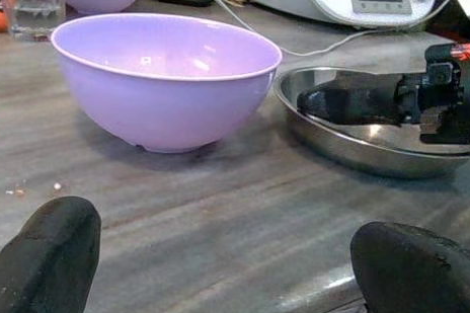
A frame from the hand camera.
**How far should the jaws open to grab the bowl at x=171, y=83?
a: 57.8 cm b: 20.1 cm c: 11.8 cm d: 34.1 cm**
c

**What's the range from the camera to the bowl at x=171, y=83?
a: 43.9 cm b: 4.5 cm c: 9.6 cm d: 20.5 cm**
d

